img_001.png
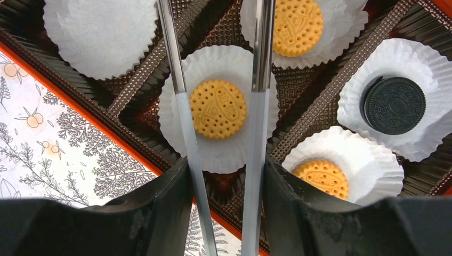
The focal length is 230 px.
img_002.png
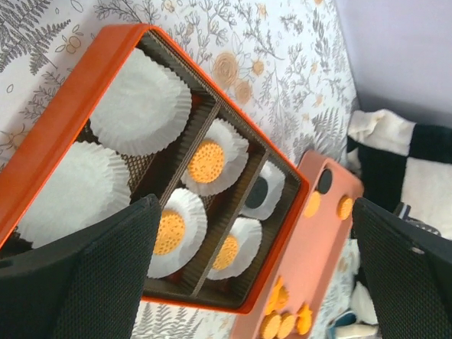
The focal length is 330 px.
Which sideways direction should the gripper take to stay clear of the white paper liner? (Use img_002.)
Right.

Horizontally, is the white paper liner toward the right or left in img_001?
Right.

